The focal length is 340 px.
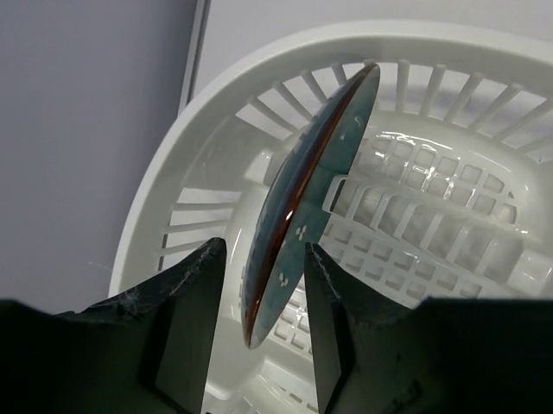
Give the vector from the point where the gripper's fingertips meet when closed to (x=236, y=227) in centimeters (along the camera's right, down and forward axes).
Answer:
(-4.0, 0.3, 23.9)

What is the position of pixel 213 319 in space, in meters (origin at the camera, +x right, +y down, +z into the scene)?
(-0.024, 0.042, 0.130)

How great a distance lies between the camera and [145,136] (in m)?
0.435

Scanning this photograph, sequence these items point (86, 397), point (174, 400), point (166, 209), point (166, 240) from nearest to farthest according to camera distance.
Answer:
1. point (86, 397)
2. point (174, 400)
3. point (166, 209)
4. point (166, 240)

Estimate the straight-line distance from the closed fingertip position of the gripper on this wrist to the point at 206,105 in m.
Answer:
0.131

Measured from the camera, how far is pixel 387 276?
35.1cm

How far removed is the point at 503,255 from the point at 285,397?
0.903 ft

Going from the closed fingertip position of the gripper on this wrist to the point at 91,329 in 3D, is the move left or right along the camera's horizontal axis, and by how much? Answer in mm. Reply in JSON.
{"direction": "left", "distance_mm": 18}

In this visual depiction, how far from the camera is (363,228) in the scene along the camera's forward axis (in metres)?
0.355

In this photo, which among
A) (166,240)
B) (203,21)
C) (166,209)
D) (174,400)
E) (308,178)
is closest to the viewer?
(174,400)

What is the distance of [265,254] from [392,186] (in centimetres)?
20.7

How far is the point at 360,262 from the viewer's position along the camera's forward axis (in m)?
0.359

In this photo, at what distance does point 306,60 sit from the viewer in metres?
0.227

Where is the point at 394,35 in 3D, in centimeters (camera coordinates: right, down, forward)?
(6.7, -10.0, 19.2)

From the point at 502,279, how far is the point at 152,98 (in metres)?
0.441

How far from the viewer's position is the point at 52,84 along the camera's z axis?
0.307 m

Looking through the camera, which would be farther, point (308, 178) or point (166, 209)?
point (166, 209)

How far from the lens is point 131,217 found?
258 mm

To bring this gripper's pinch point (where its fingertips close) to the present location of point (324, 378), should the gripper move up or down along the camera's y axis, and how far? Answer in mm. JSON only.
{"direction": "down", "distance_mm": 27}

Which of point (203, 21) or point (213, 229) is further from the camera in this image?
point (203, 21)

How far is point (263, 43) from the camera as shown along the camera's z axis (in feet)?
1.235

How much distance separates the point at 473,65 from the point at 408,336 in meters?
0.201

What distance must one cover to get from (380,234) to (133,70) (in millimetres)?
334

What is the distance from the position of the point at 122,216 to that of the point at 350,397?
1.384ft

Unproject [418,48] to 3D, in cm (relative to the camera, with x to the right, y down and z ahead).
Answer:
(8.2, -9.3, 19.3)

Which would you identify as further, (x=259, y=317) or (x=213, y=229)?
(x=213, y=229)

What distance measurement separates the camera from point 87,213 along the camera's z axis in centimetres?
38.1
